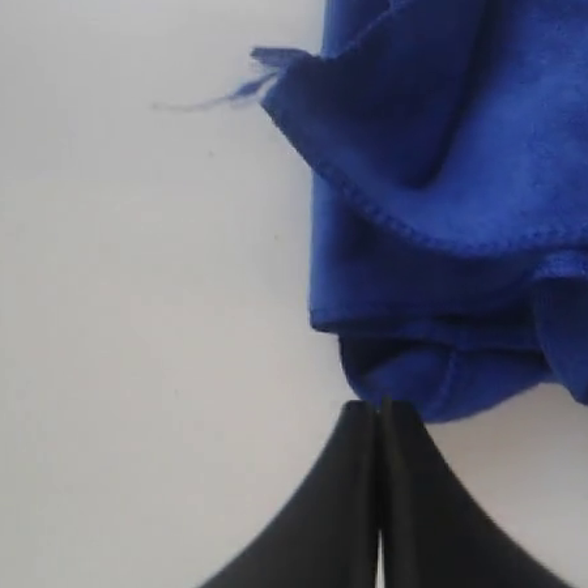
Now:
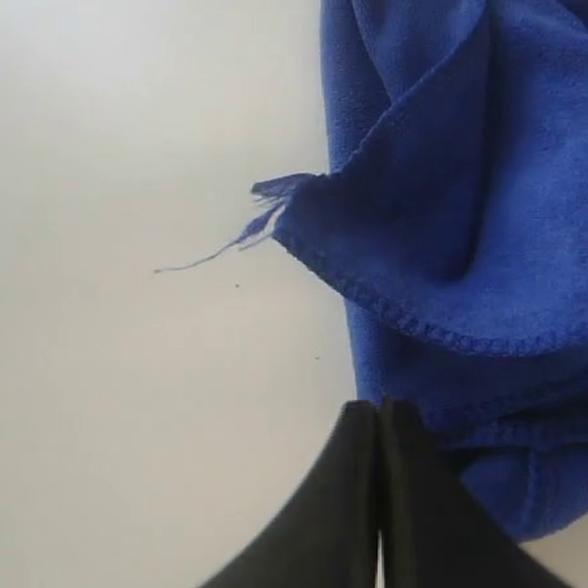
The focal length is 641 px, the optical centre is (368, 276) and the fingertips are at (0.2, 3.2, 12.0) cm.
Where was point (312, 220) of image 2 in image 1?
[301, 98]
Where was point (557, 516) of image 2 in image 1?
[462, 407]
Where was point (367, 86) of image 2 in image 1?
out of view
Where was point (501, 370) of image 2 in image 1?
[443, 273]
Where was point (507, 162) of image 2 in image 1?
[486, 88]
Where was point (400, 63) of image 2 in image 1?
out of view
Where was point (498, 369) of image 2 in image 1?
[440, 271]
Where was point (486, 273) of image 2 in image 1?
[449, 183]
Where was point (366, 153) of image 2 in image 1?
[362, 47]
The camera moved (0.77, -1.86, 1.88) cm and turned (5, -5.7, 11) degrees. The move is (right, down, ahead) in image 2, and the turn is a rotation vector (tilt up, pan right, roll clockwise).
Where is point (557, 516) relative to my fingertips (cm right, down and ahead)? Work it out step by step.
In image 1: (462, 407)
Lens distortion: small
Corrected for the turn = (462, 407) rotated by (-5, 5.7, -11) degrees = (561, 442)
Parallax in y = 442 − 516 = -74 px
Pixels from centre = 442 − 276 = 166 px
Depth = (focal length × move down − pixels from centre × move ahead) ÷ parallax = (641 × (-1.86) − 166 × 1.88) ÷ (-74) = (-1192.26 − 312.08) ÷ (-74) = -1504.34 ÷ (-74) = 20.3 cm
Right of the camera = (x − centre x) × depth ÷ focal length = (557 − 368) × 20.3 ÷ 641 = 6.0 cm
Down from the camera = (y − centre y) × depth ÷ focal length = (516 − 276) × 20.3 ÷ 641 = 7.6 cm
Offset = (right, down, depth) − fingertips = (6.0, 7.6, 20.3) − (0.2, 3.2, 12.0) = (5.8, 4.4, 8.3) cm
If I closed now, would that point be between the fingertips? no
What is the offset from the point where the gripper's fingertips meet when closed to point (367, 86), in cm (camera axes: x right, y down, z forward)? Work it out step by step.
In image 1: out of view, so can't triangulate
Depth ≈ 24.2 cm
Right of the camera = (x − centre x) × depth ÷ focal length = (367 − 368) × 24.2 ÷ 641 = 0.0 cm
Down from the camera = (y − centre y) × depth ÷ focal length = (86 − 276) × 24.2 ÷ 641 = -7.2 cm
Offset = (right, down, depth) − fingertips = (0.0, -7.2, 24.2) − (0.2, 3.2, 12.0) = (-0.2, -10.4, 12.2) cm
If I closed now, would that point be between the fingertips? no
